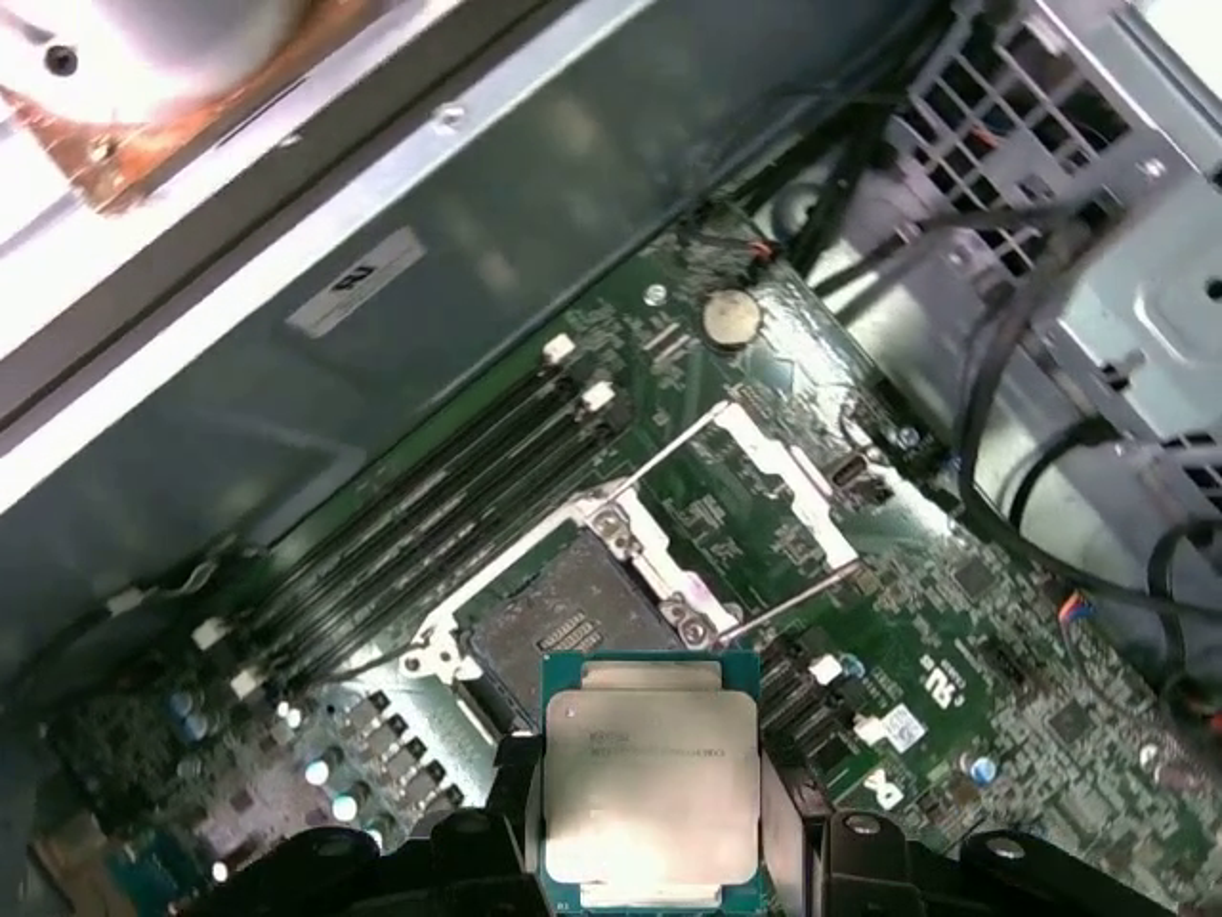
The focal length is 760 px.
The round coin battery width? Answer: Approximately 2.0cm
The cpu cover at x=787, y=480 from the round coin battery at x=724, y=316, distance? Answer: Approximately 6.1cm
